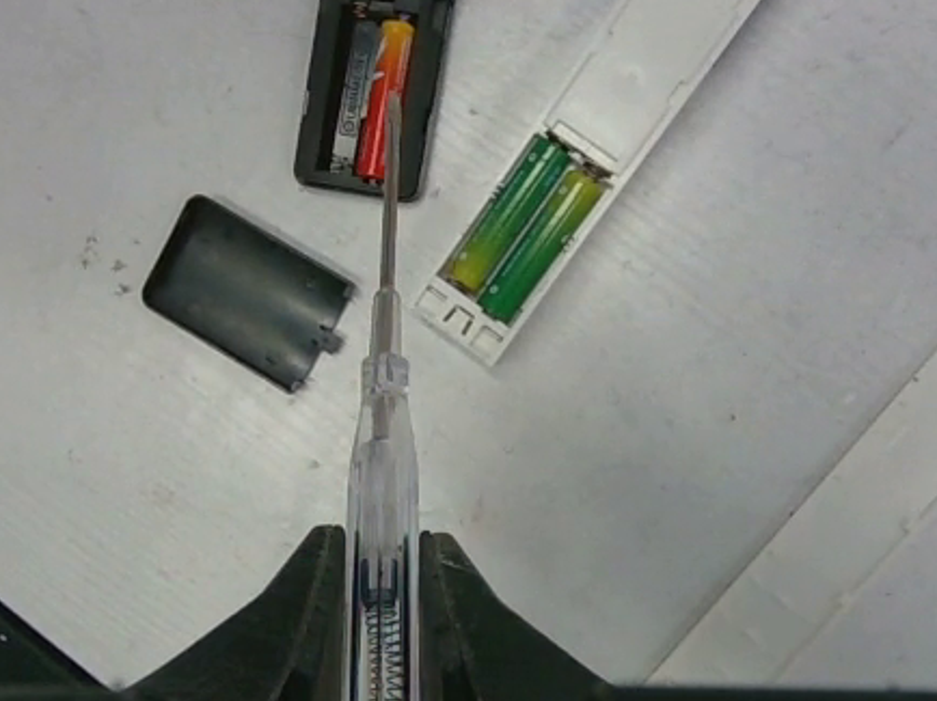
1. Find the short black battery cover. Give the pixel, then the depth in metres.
(x=251, y=320), 0.256 meters
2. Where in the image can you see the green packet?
I'd need a view that shows the green packet, and this one doesn't.
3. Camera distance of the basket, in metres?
I can't find the basket in this picture.
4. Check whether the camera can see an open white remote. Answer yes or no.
yes
